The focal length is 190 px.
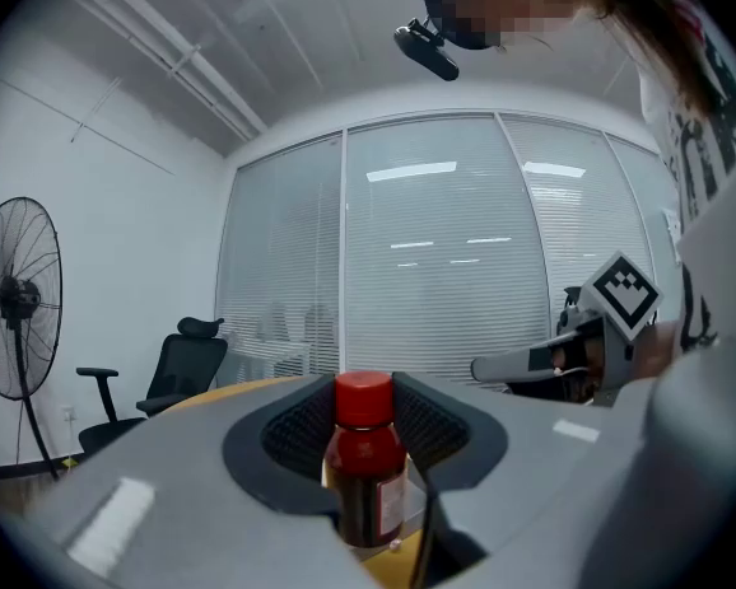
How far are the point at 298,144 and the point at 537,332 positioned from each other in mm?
2026

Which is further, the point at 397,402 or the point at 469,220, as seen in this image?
the point at 469,220

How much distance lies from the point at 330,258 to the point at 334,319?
35.2cm

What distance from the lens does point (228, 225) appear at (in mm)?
1316

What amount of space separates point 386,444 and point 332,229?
3.703 ft

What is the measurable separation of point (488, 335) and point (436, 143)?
1.189 meters

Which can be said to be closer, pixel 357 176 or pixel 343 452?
pixel 343 452

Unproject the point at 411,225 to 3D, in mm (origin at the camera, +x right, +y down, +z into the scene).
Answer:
(240, -373, 990)

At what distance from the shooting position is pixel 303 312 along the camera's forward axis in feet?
3.601

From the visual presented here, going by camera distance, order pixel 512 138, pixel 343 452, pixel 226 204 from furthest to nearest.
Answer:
pixel 226 204 > pixel 512 138 > pixel 343 452

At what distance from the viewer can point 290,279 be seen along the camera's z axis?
3.720 feet

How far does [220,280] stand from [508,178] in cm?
211.0

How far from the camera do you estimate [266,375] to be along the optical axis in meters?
1.130

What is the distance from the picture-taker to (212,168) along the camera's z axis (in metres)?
1.272

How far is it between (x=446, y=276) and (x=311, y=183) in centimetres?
105.8

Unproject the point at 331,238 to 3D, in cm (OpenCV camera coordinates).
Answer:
(-21.5, -33.2, 109.4)

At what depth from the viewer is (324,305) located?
107.1 cm

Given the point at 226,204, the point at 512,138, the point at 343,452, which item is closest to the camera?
the point at 343,452

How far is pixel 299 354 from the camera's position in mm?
1084

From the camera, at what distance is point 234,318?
48.06 inches

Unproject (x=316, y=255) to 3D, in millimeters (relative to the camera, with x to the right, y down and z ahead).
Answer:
(-309, -235, 1108)

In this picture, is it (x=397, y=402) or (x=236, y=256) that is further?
(x=236, y=256)

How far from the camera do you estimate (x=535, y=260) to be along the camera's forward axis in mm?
820
